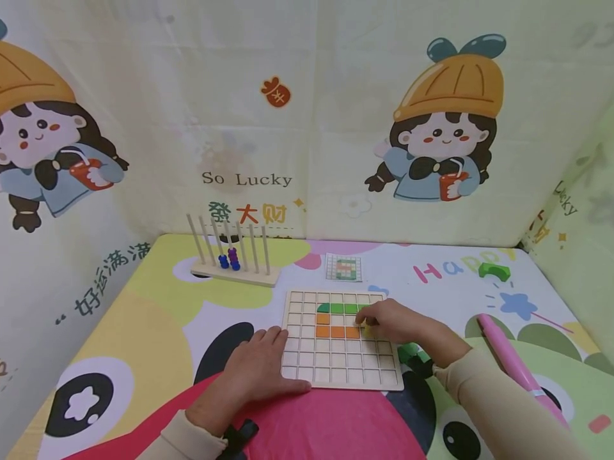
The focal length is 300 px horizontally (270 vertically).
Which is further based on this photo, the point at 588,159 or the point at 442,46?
the point at 588,159

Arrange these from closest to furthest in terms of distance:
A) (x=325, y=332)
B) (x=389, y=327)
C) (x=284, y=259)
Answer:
(x=389, y=327) < (x=325, y=332) < (x=284, y=259)

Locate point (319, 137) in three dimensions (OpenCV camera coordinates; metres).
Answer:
(0.027, -0.222, 0.638)

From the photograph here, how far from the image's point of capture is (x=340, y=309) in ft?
2.063

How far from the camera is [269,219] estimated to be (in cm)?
78.8

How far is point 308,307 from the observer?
634 mm

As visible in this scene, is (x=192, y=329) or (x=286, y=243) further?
(x=286, y=243)

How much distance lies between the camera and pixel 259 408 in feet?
1.593

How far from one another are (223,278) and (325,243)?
11.25 inches

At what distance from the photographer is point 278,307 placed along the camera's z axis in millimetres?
634

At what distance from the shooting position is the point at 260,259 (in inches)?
26.56

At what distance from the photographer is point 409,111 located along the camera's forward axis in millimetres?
589

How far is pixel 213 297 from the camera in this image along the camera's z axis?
2.154 ft

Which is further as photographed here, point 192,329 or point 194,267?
point 194,267

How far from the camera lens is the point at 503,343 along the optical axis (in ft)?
1.783

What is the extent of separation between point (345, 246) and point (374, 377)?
36.6 centimetres

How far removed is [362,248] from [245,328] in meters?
0.375

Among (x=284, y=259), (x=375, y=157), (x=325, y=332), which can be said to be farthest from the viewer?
(x=284, y=259)

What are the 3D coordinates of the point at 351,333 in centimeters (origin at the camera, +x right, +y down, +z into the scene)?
(8.8, 23.0, 58.5)

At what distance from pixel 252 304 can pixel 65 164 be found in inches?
20.59

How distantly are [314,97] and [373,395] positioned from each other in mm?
622

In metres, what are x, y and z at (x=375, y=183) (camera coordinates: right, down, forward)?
(0.165, -0.125, 0.706)

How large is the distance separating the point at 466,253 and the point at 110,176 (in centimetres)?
91.3
